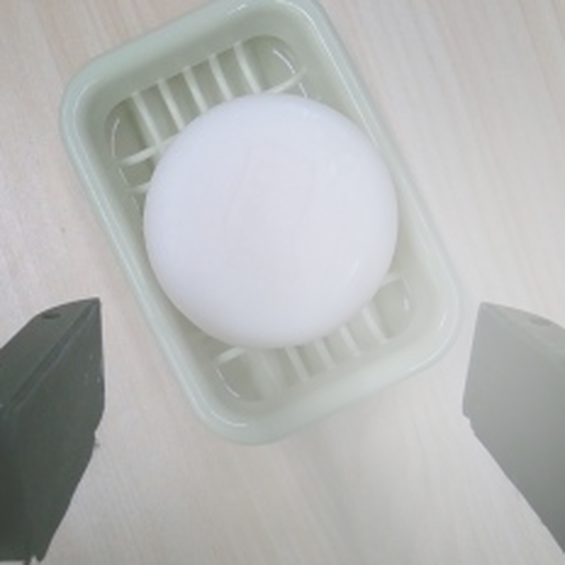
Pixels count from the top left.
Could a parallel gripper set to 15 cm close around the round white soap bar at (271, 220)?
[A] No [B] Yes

B

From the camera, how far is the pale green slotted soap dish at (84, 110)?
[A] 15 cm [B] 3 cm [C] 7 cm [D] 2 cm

A

